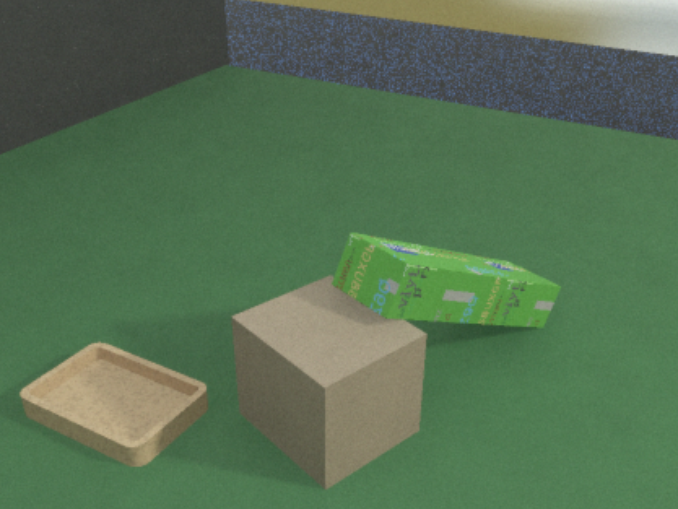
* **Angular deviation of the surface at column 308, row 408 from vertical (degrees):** 0 deg
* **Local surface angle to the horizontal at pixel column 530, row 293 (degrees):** 90 deg
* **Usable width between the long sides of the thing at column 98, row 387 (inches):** 2.8 inches
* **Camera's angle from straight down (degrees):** 61 deg
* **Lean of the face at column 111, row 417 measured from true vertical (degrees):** 90 deg
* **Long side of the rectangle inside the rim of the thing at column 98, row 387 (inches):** 4.4 inches
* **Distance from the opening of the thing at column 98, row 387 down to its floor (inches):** 0.5 inches
